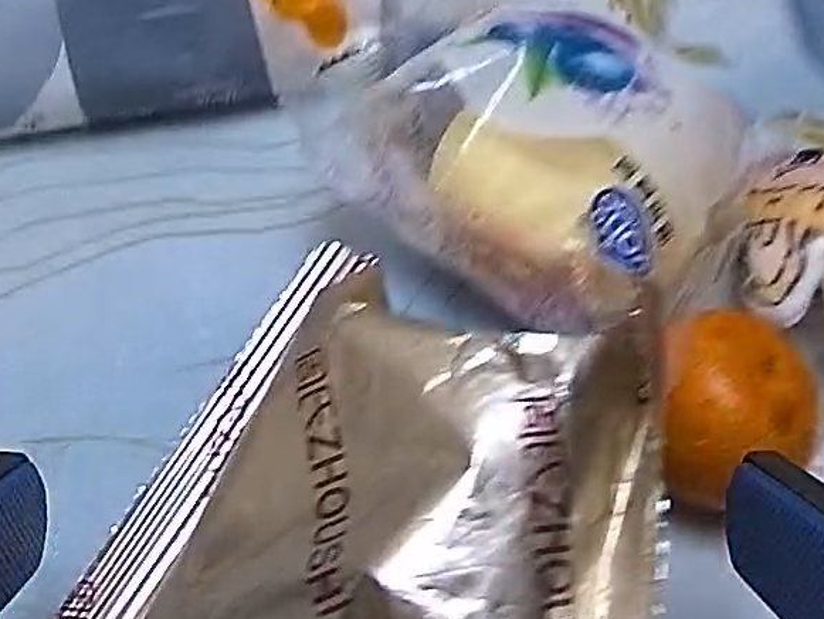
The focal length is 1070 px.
(1) how far away is the snack packet at (545,155) from the camera in this shot
A rough figure will do.
Solution: 191 millimeters
(2) Does the snack packet at (545,155) fit in 100 millimeters of space side to side? Answer yes or no.
Solution: yes
(3) what depth is the silver foil snack bag at (436,507) at
A rough figure will do.
Solution: 142 millimeters
